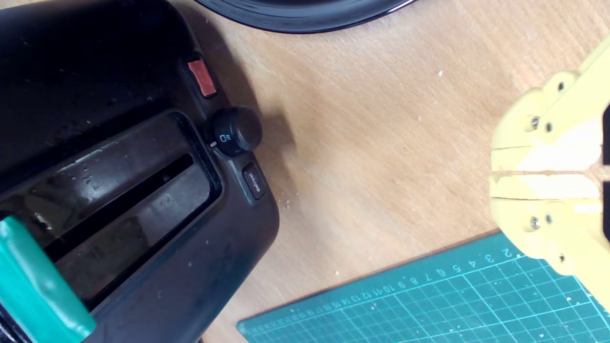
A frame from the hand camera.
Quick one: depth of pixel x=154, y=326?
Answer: 0.205 metres
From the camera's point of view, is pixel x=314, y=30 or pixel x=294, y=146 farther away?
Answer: pixel x=294, y=146
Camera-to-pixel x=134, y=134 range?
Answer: 0.208 metres
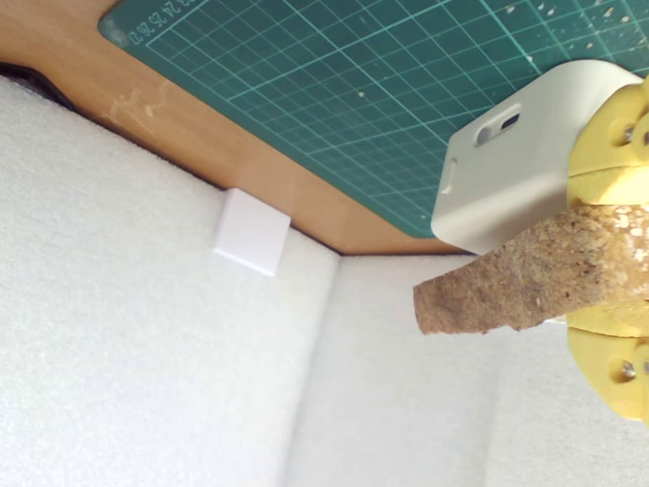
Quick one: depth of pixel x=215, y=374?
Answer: 0.476 metres
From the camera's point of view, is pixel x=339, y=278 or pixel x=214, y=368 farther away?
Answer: pixel x=339, y=278
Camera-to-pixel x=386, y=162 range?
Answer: 0.376 metres
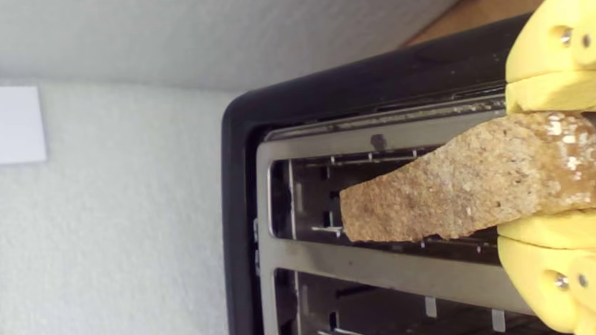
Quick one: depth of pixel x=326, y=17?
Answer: 0.512 metres
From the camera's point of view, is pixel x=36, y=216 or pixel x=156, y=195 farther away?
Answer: pixel x=156, y=195
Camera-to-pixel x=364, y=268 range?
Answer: 0.307 metres
